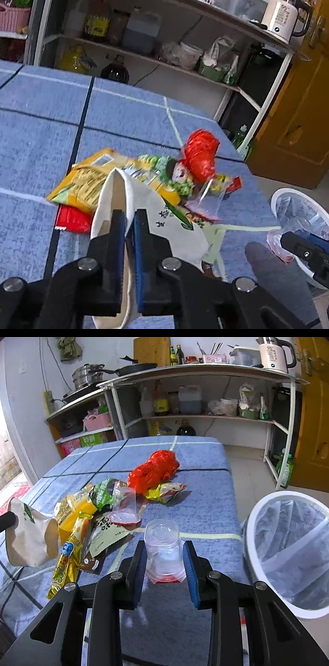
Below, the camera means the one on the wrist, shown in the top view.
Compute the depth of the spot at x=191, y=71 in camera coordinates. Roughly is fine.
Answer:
Roughly 114 centimetres.
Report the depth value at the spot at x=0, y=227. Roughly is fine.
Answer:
It's roughly 16 centimetres from the lens.
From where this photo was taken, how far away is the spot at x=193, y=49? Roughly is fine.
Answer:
Approximately 109 centimetres.
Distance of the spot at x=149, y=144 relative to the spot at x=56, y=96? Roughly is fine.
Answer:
About 18 centimetres.
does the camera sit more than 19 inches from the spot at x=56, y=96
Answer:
no
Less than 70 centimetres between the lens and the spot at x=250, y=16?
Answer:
no
